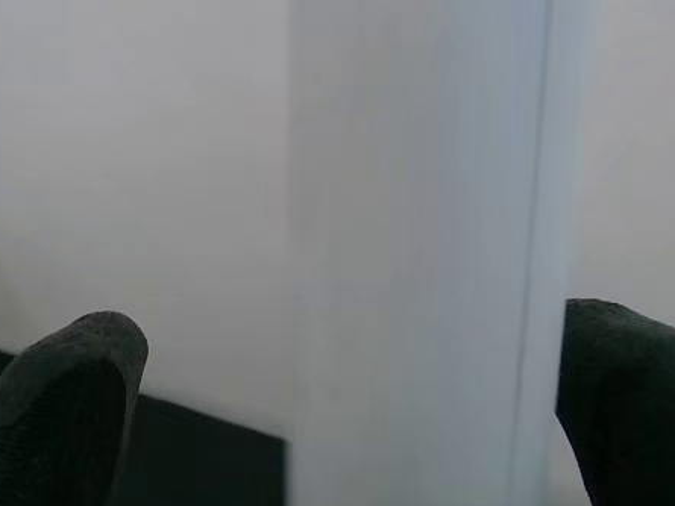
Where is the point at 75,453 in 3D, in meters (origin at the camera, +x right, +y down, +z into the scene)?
(-0.031, 0.023, 0.069)

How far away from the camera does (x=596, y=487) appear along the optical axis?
0.283 feet

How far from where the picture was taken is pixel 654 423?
0.247 feet

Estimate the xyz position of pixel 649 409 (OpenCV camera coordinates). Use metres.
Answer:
(0.038, 0.019, 0.076)

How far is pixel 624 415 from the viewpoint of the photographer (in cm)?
8.0

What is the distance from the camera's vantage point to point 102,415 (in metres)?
0.078

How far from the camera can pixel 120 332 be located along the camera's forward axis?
0.091 meters

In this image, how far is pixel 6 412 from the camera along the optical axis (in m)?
0.065

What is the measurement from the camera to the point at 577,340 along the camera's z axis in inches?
3.52

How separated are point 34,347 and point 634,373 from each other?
78mm

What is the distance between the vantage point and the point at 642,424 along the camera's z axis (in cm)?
7.7

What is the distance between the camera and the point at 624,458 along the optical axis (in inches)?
3.13

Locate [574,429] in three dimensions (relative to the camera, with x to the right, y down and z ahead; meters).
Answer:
(0.034, 0.025, 0.090)
